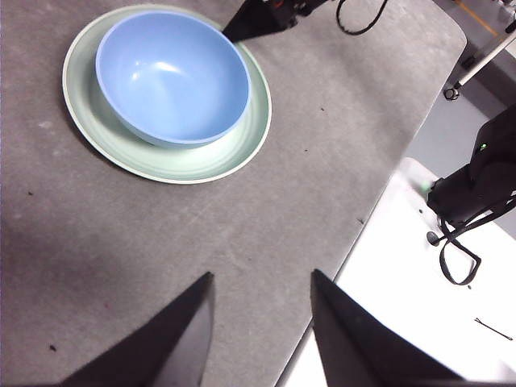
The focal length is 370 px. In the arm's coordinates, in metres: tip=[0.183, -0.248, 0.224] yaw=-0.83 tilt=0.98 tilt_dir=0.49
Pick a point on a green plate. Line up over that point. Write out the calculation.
Green plate: at (212, 161)
Where the gripper would land: (175, 368)
Gap right in the image ≈ 0.010 m
Gap up in the image ≈ 0.194 m
Image right, in the arm's axes = (cos(yaw), sin(yaw)) = (cos(-0.83), sin(-0.83)) = (0.675, -0.738)
Image up, in the arm's axes = (-sin(yaw), cos(yaw)) = (0.738, 0.675)
Move = gap right × image right + gap up × image up = 0.010 × (0.675, -0.738) + 0.194 × (0.738, 0.675) = (0.150, 0.124) m
Goal = tip + move = (0.183, -0.248) + (0.150, 0.124) = (0.333, -0.124) m
Length of the move = √(0.150² + 0.124²) = 0.195 m
Lined up before moving (within 0.02 m)? 0.195 ≥ 0.02, so no
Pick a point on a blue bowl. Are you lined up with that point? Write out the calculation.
Blue bowl: at (174, 81)
Where the gripper would land: (175, 368)
Gap right in the image ≈ -0.041 m
Gap up in the image ≈ 0.281 m
Image right, in the arm's axes = (cos(yaw), sin(yaw)) = (cos(-0.83), sin(-0.83)) = (0.675, -0.738)
Image up, in the arm's axes = (-sin(yaw), cos(yaw)) = (0.738, 0.675)
Move = gap right × image right + gap up × image up = -0.041 × (0.675, -0.738) + 0.281 × (0.738, 0.675) = (0.180, 0.220) m
Goal = tip + move = (0.183, -0.248) + (0.180, 0.220) = (0.363, -0.028) m
Length of the move = √(0.180² + 0.220²) = 0.284 m
Lined up (within 0.02 m)? 0.284 ≥ 0.02, so no
